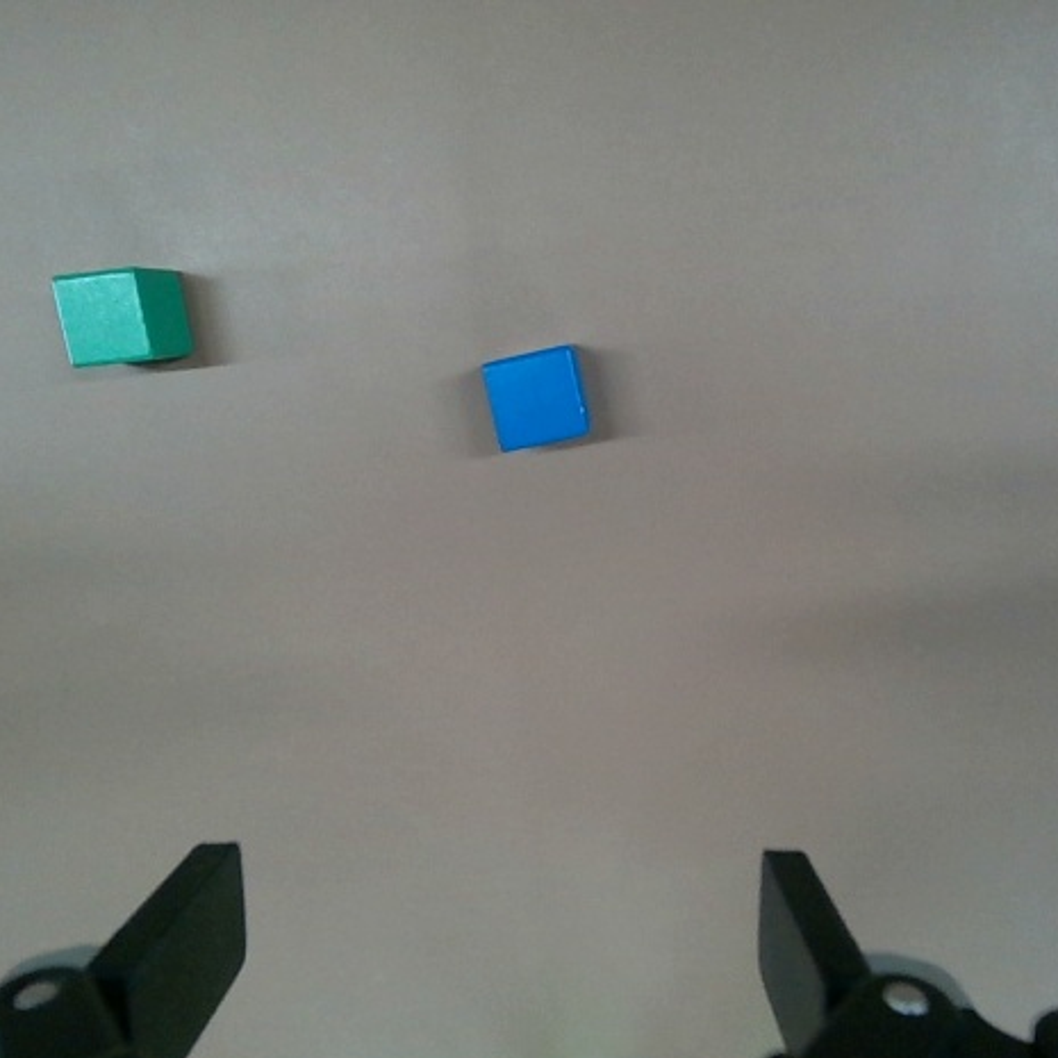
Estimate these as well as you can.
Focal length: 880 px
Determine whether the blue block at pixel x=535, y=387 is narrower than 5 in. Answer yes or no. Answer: Yes.
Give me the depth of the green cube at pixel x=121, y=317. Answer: 48.2 cm.
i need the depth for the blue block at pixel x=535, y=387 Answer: 48.1 cm, roughly.
